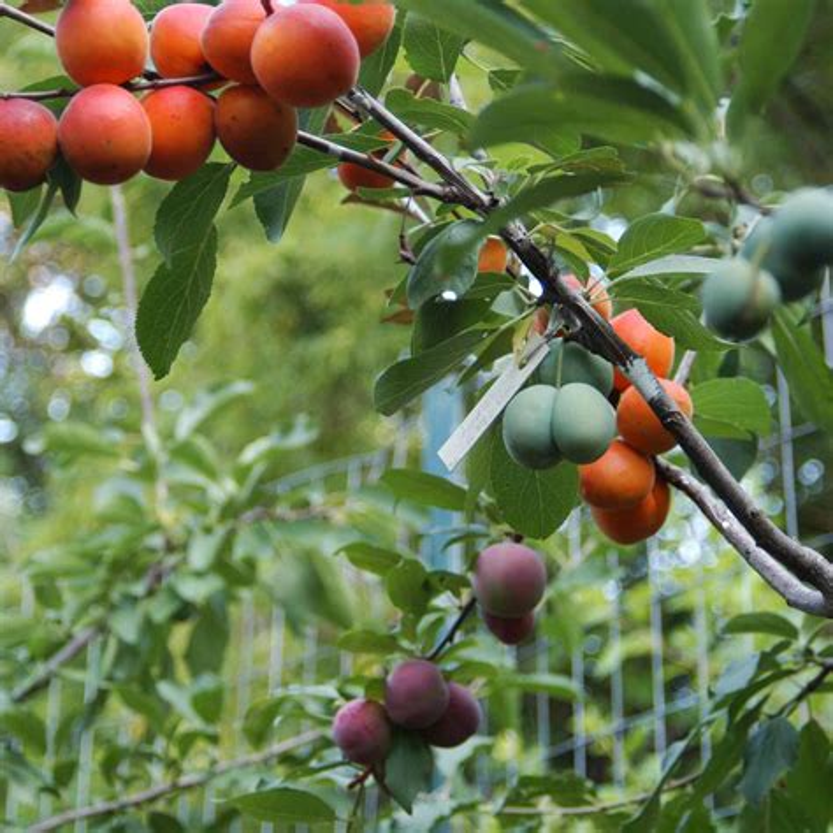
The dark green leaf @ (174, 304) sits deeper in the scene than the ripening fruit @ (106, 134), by 13.8 cm.
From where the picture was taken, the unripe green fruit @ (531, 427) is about 92.0 cm away.
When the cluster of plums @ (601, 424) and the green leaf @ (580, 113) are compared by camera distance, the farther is the cluster of plums.
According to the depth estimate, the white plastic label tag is 93.6 cm from the camera.
